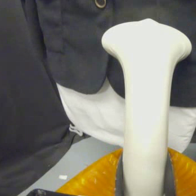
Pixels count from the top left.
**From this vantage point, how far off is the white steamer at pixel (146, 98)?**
approximately 12.7 cm

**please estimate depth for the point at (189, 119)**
approximately 28.3 cm

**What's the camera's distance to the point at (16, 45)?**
approximately 91.5 cm

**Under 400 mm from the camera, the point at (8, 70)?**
no

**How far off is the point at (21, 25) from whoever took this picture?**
approximately 88.2 cm

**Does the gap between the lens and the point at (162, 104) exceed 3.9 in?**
yes

